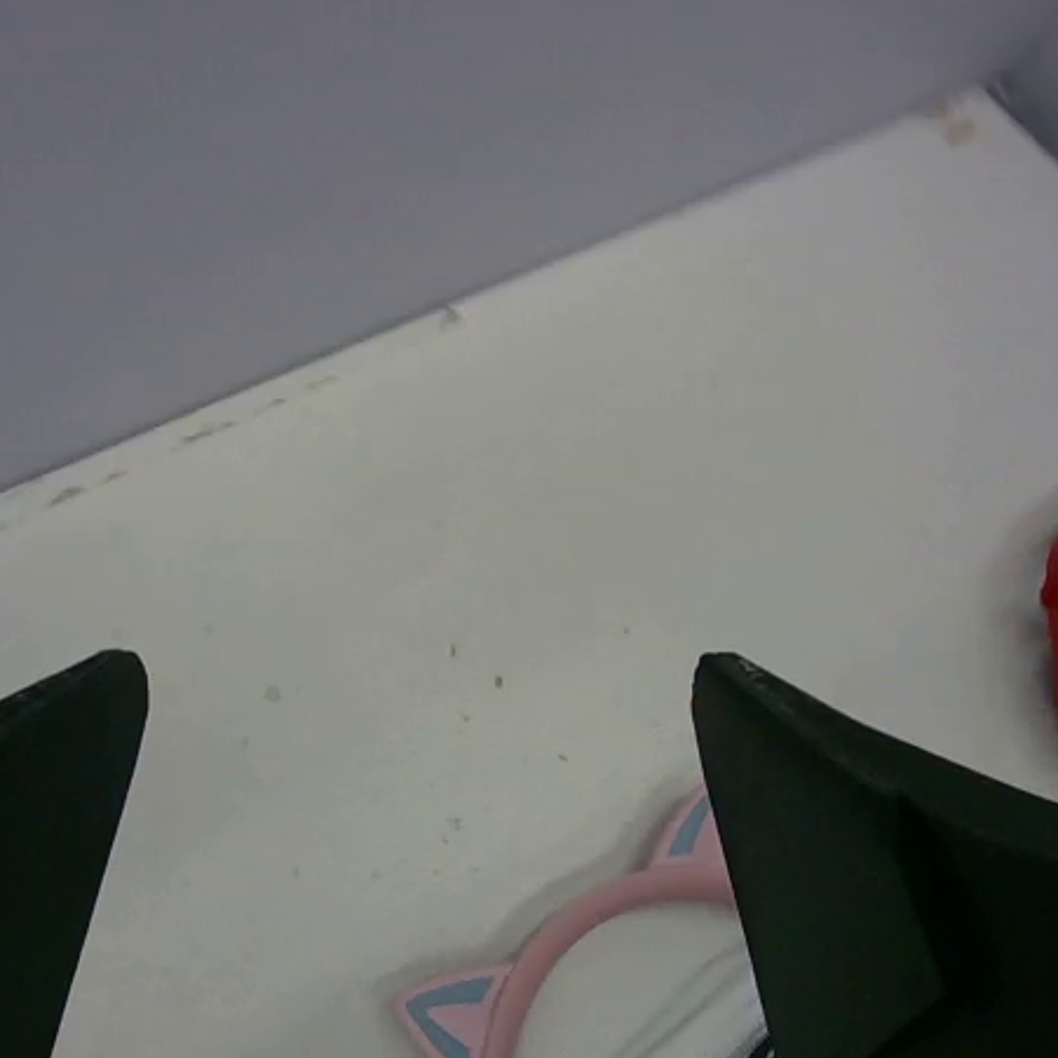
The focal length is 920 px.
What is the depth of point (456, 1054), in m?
0.390
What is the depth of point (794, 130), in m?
0.551
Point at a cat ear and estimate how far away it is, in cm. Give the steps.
Position in the image: (449, 1014)
Opposite edges: (397, 1011), (486, 1032)
Apparent size = √((486 - 397)² + (1032 - 1011)²) = 91 px
Real size ≈ 4.0 cm
Depth = focal length · real size / apparent size = 920 · 4.0 / 91 = 40.4 cm
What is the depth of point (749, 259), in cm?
58.7
